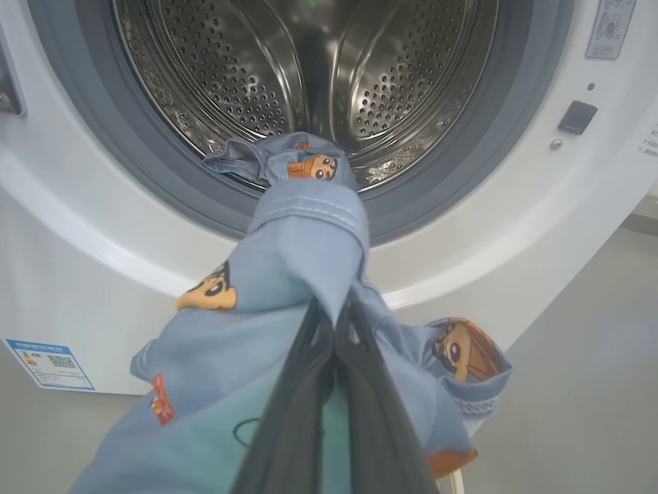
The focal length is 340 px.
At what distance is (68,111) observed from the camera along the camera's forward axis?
22.7cm

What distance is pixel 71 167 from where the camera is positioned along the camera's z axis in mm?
252

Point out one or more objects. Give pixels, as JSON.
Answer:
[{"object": "blue sticker", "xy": [49, 362]}]

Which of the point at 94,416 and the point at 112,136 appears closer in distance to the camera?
the point at 112,136

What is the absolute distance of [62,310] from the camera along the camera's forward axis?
1.046 ft

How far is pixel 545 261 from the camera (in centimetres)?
29.2

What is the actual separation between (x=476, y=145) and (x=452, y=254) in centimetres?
9.6

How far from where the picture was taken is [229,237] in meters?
0.31

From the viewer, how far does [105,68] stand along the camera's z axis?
0.23 meters

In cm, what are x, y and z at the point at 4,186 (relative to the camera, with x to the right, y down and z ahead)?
(-24.0, -4.5, 24.9)

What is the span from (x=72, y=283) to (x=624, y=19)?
455 millimetres

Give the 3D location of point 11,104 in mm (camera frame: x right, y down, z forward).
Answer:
(-210, -94, 219)

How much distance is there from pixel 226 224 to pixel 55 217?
130 millimetres

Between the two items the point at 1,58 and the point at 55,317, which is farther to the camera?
the point at 55,317

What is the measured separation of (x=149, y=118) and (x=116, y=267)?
5.07 inches

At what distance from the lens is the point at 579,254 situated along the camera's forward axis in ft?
0.94

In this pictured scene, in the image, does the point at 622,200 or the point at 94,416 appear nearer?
the point at 622,200

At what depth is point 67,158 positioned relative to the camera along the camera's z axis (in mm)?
247
